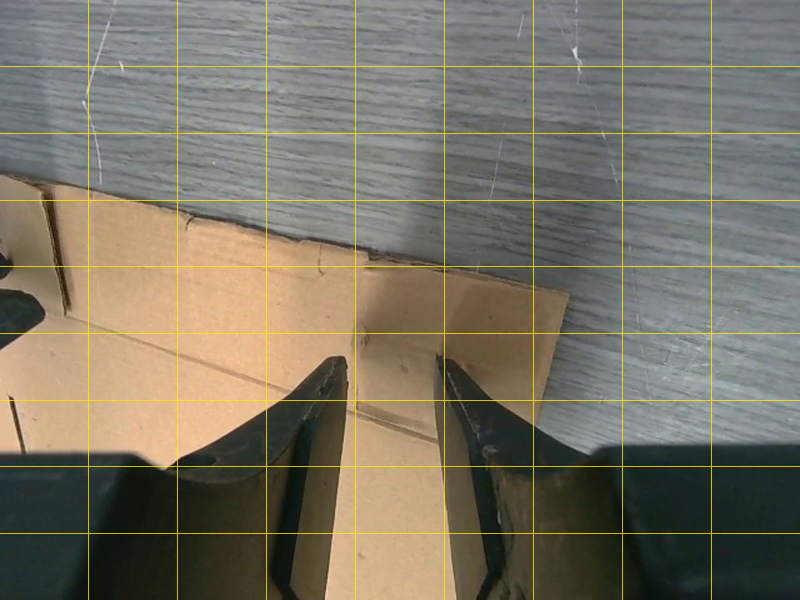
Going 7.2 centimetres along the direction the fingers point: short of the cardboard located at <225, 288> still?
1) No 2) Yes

1) No

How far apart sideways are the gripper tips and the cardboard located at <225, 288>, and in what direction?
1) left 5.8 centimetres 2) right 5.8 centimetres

1) left 5.8 centimetres

